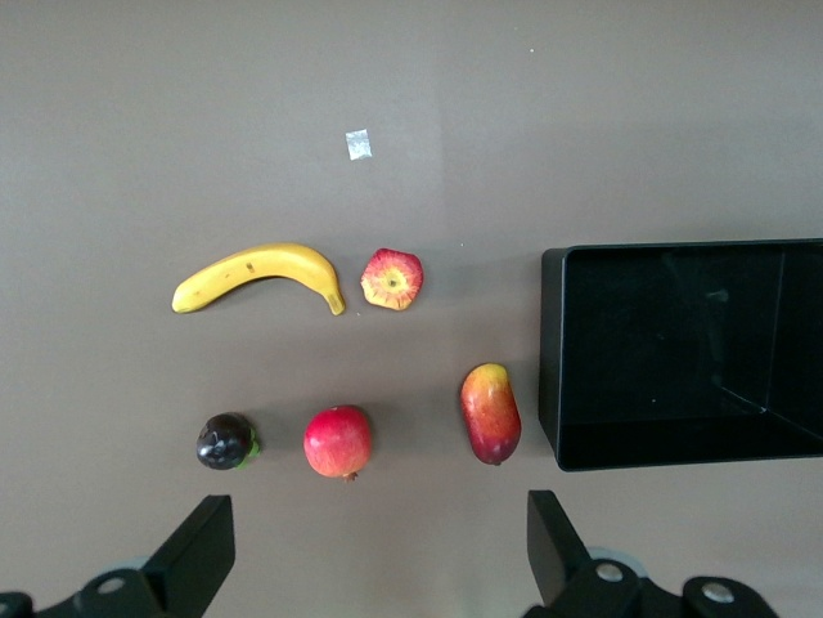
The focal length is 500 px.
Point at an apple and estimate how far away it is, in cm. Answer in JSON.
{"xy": [392, 278], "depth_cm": 52.1}
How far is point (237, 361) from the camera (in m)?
0.59
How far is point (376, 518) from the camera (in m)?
0.64
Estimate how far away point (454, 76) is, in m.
0.54
